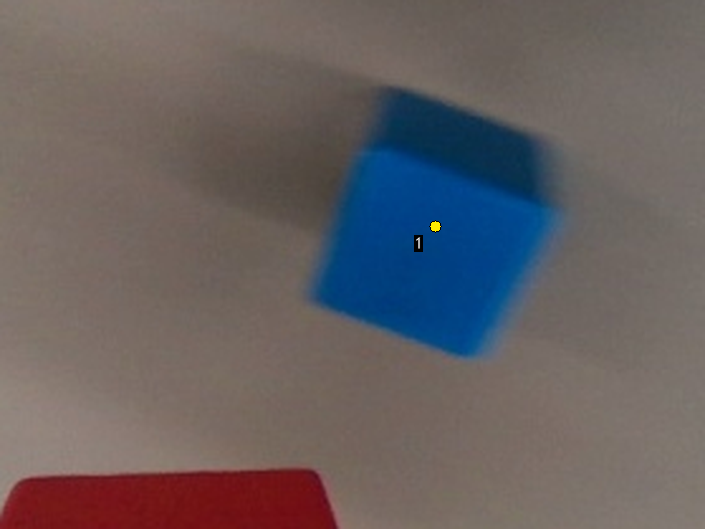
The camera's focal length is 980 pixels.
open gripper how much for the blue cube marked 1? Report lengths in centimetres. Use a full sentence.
To grasp the blue cube marked 1, the gripper must open about 5.2 cm.
